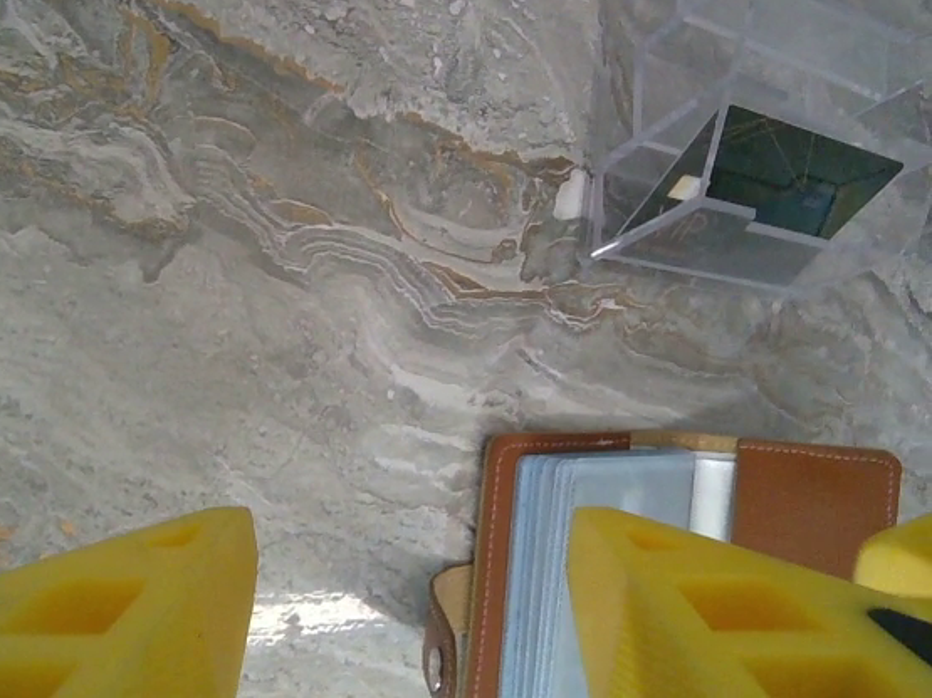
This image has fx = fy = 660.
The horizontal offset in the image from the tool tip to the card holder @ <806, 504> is 14.4cm to the right.
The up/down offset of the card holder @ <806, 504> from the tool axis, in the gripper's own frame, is 9.8cm down.
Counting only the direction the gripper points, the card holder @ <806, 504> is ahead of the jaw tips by 11.4cm.
